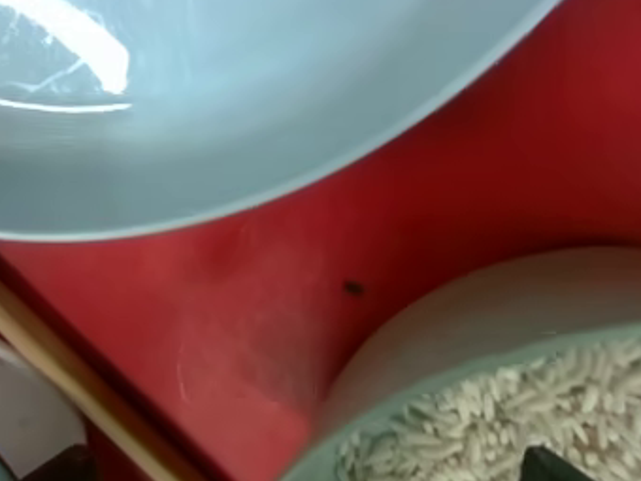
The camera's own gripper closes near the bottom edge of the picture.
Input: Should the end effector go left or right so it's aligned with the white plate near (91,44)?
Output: left
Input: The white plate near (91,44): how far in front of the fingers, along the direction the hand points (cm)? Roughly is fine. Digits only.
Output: 3
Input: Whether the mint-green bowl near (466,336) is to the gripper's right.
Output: Yep.
